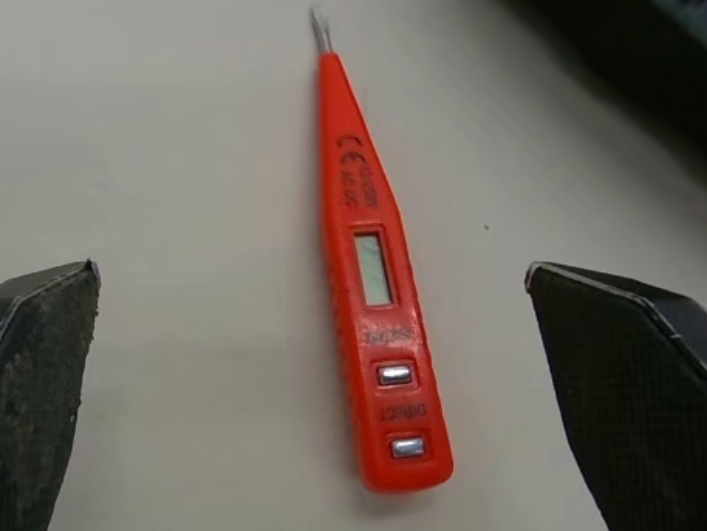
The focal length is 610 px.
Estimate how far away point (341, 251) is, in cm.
14.0
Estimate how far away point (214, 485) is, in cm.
12.1
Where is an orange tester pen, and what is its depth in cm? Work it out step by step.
Position in the image: (375, 313)
Endpoints: (324, 258), (406, 244)
Size in the image = √((406 − 324)² + (258 − 244)²) = 83 px
True size ≈ 1.9 cm
Depth = focal length × true size ÷ size in the image = 610 × 1.9 ÷ 83 = 14.0 cm
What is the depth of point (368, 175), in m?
0.147
